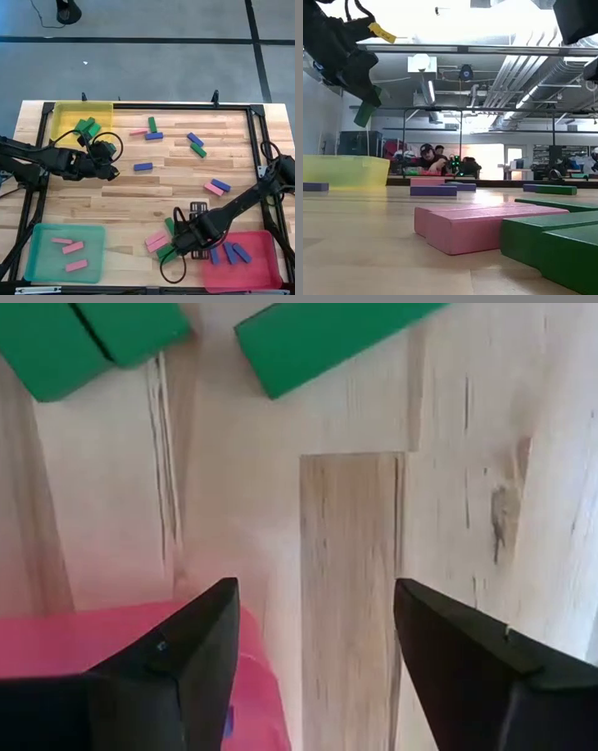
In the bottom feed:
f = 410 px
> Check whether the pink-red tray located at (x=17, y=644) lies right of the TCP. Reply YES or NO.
NO
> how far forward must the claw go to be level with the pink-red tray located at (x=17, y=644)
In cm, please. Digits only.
3.0
